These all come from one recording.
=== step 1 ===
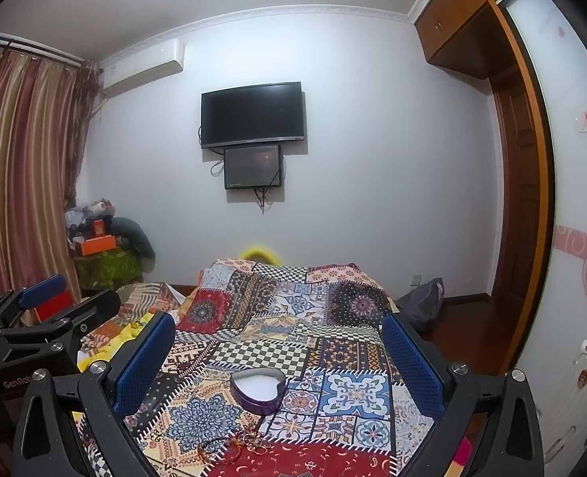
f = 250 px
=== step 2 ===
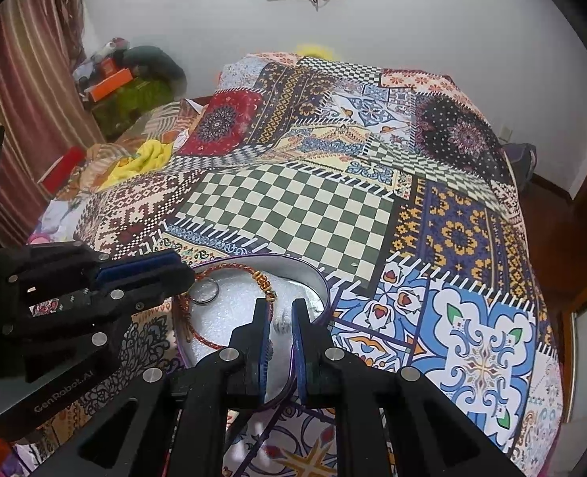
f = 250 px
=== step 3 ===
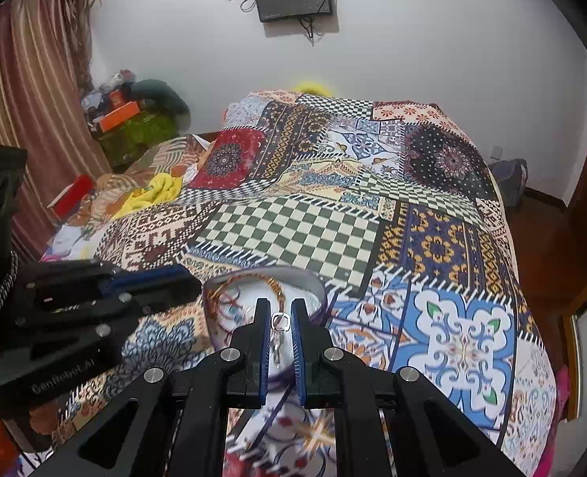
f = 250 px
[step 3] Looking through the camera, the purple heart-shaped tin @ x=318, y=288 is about 0.6 feet away.
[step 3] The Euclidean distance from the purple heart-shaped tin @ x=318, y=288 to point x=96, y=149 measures 6.5 feet.
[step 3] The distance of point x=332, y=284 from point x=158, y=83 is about 5.7 feet.
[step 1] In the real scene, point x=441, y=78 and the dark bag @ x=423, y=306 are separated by 5.9 feet, point to point.
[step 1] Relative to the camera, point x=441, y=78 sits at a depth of 4.7 feet.
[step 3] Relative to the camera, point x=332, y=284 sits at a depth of 0.8 feet.
